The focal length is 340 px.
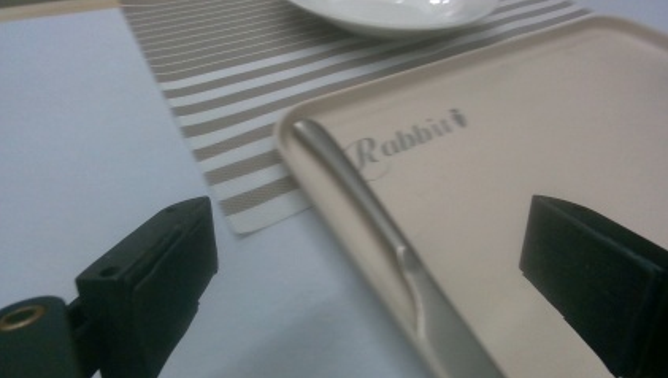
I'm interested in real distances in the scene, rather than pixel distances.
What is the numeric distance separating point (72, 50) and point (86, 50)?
0.034 feet

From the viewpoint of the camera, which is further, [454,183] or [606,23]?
[606,23]

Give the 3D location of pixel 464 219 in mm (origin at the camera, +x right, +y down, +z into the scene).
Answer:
(67, 16, 177)

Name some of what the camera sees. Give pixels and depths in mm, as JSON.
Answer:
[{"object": "knife", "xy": [359, 202], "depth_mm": 180}]

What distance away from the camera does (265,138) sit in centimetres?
21.2

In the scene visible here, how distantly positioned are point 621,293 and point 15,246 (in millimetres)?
218

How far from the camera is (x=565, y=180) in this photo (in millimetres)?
201

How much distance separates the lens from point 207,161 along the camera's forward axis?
197 mm

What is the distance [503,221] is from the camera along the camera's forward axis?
178mm

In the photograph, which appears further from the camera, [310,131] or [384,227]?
[310,131]

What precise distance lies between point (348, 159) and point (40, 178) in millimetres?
166

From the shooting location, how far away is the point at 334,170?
7.62 inches

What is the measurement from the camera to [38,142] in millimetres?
198

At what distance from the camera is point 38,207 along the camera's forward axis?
169mm

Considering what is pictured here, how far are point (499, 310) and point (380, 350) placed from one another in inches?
2.15

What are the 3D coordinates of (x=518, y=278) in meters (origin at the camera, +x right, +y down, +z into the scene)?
(0.084, 0.041, 0.157)

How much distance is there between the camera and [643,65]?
0.297m

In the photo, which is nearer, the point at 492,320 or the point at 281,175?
the point at 492,320
